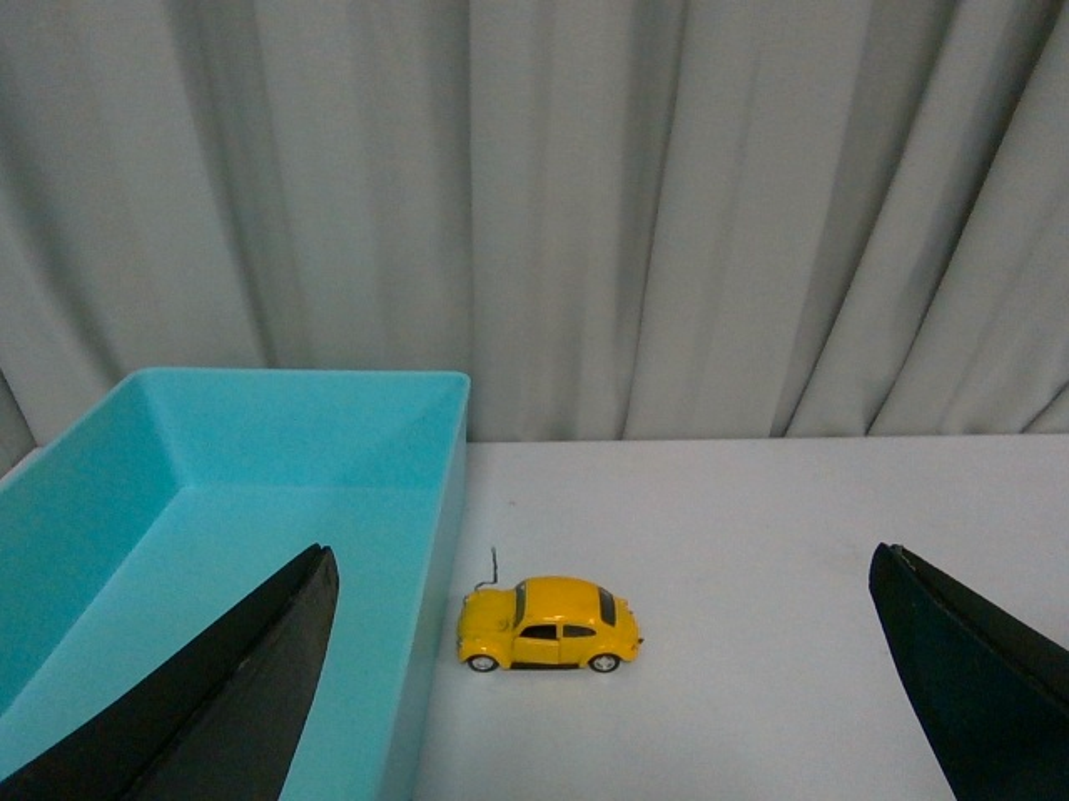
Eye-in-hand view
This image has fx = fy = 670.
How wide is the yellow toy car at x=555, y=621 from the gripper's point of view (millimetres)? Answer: 48 millimetres.
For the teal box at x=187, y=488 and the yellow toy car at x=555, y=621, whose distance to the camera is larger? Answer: The teal box.
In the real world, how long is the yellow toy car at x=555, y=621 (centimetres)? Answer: 10.2 centimetres.
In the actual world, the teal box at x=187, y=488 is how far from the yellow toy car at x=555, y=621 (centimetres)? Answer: 31.9 centimetres.
